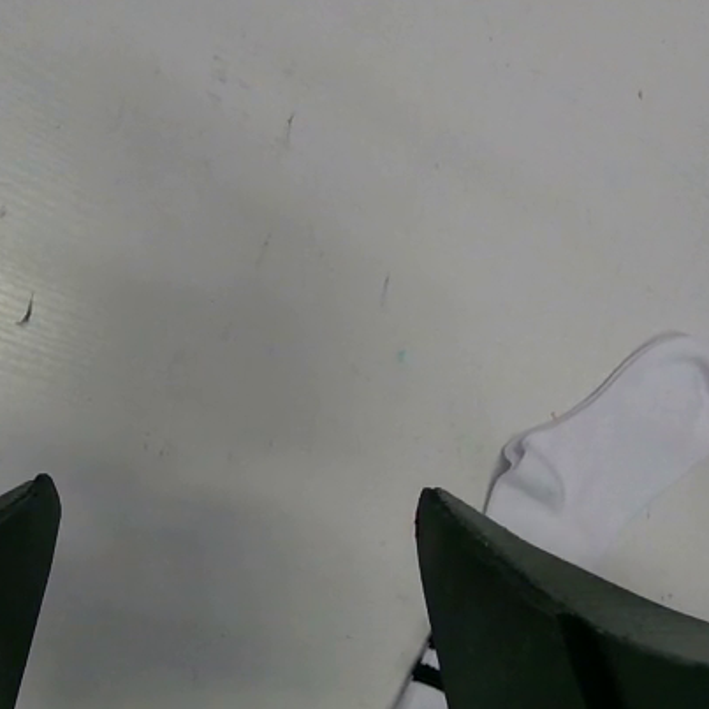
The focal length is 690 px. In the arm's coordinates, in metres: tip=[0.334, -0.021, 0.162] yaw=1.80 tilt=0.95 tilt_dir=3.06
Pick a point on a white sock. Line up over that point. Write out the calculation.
White sock: at (576, 475)
Where the gripper would land: (108, 461)
Offset right in the picture: about 0.259 m
Offset up in the picture: about -0.012 m
Picture right, in the arm's axes = (cos(yaw), sin(yaw)) = (cos(1.80), sin(1.80)) = (-0.227, 0.974)
Picture up, in the arm's axes = (-sin(yaw), cos(yaw)) = (-0.974, -0.227)
Move = offset right * picture right + offset up * picture up = 0.259 * (-0.227, 0.974) + (-0.012) * (-0.974, -0.227) = (-0.047, 0.255) m
New position = tip + move = (0.334, -0.021) + (-0.047, 0.255) = (0.287, 0.234) m
Length of the move = sqrt((-0.047)^2 + 0.255^2) = 0.259 m
Lined up before the move (within 0.02 m)? 0.259 >= 0.02, so no
